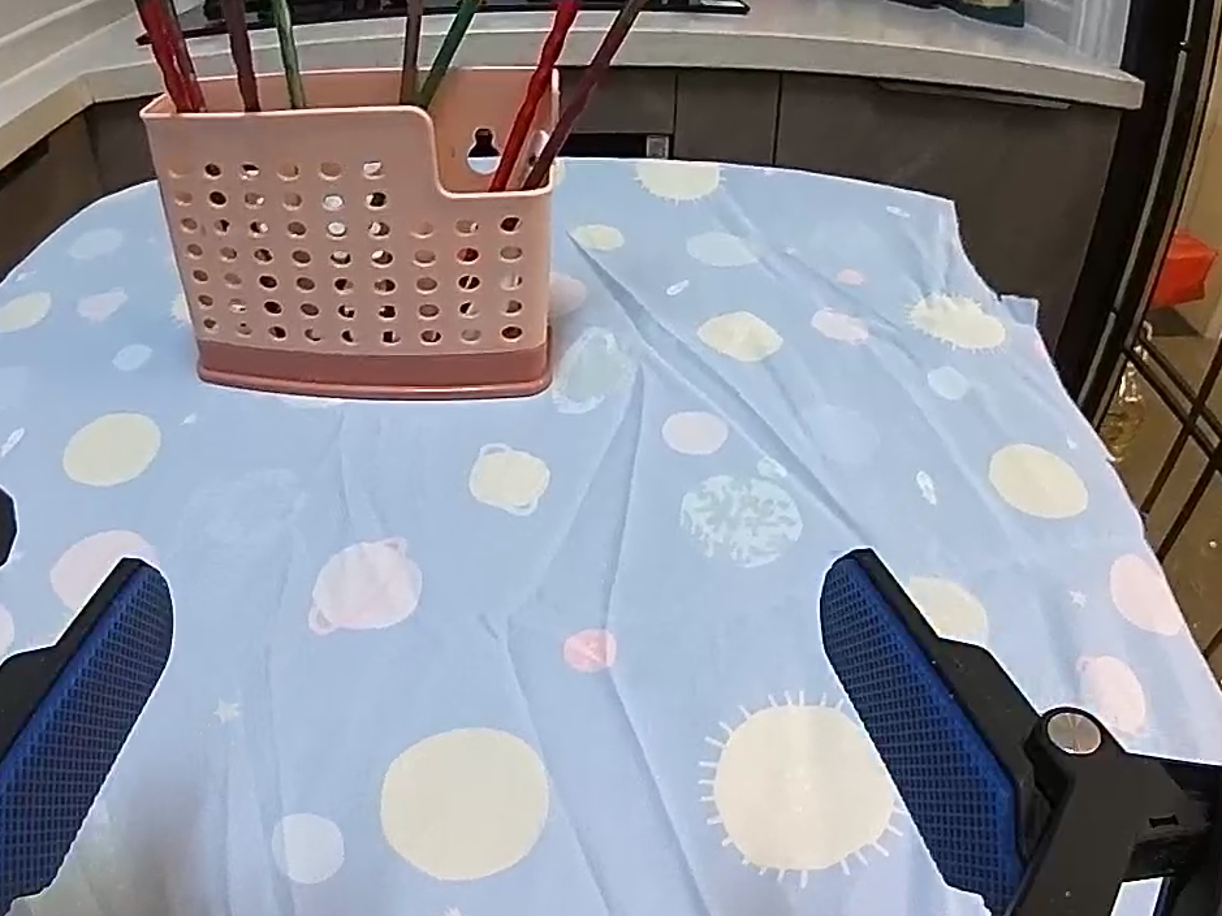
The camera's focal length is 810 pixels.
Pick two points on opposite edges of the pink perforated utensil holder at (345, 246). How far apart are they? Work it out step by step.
True span ≈ 15.9 cm
Opposite edges: (346, 70), (349, 396)
Span in pixels = √((349 − 346)² + (396 − 70)²) = 326 px
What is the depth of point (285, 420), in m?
0.376
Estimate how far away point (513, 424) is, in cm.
37.2
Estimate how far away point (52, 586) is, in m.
0.286
